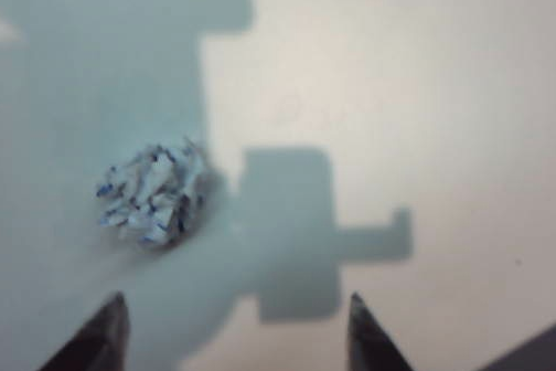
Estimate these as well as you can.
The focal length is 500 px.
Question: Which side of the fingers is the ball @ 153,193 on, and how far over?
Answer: 0.033 metres to the left.

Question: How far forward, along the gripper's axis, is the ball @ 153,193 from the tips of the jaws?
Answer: 0.059 metres.

